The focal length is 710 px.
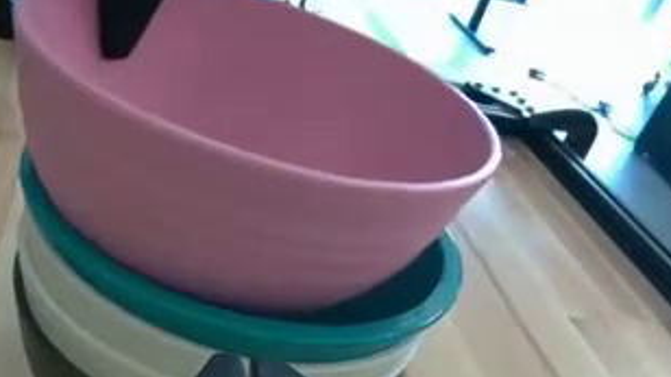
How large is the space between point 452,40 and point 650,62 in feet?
3.497

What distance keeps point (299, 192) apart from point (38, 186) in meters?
0.083

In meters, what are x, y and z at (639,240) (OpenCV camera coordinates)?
(0.225, 0.042, 0.588)

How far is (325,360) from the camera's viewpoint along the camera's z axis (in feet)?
0.603

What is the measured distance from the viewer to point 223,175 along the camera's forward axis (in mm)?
152

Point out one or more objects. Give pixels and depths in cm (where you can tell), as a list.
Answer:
- teal bowl (262,319): 17.8 cm
- pink bowl (242,149)
- white bowl (83,327): 18.1 cm

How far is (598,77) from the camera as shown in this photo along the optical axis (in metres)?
4.455

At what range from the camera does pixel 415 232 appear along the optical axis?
0.180 metres

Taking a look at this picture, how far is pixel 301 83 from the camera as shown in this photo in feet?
0.922

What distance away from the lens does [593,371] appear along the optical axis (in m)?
0.436

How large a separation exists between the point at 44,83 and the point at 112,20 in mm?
94

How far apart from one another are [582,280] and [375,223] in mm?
401

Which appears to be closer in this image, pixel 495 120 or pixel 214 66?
pixel 214 66

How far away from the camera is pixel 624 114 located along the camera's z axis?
13.540 feet

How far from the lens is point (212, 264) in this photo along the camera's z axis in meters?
0.168

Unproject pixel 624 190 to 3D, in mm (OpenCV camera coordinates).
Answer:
(1217, 22, 3369)

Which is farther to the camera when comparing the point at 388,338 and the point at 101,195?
the point at 388,338

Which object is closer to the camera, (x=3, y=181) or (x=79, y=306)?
(x=79, y=306)
